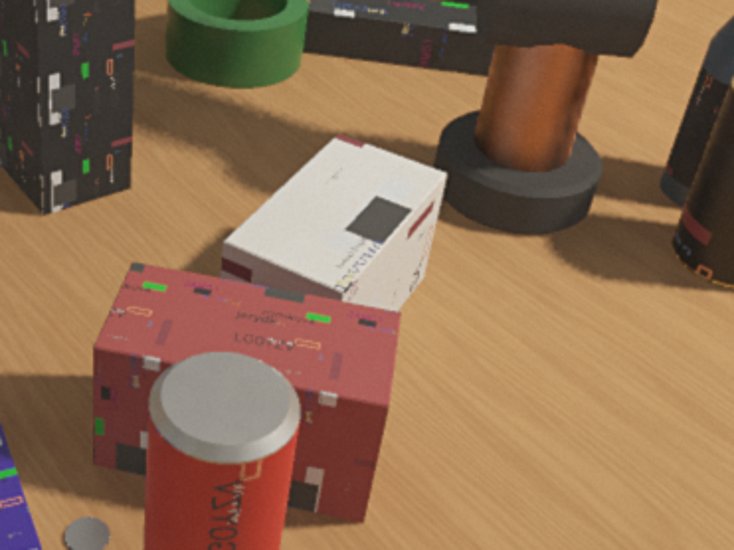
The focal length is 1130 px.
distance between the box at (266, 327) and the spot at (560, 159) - 290 mm.
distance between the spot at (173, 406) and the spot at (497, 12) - 353 mm.
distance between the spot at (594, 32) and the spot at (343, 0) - 278 mm.
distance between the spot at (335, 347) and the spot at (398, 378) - 110 mm.
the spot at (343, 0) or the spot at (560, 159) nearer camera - The spot at (560, 159).
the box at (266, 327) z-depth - 508 mm.
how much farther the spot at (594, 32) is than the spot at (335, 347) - 150 mm.
